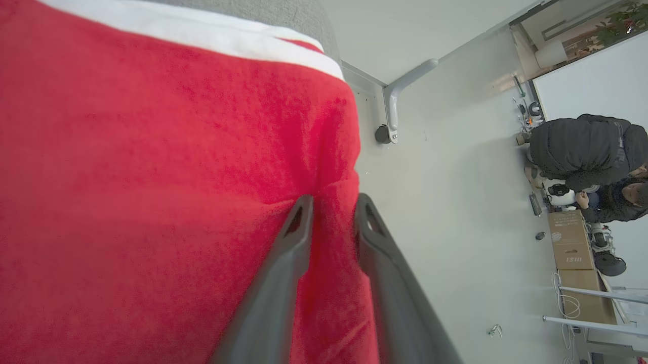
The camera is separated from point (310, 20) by 226 mm.
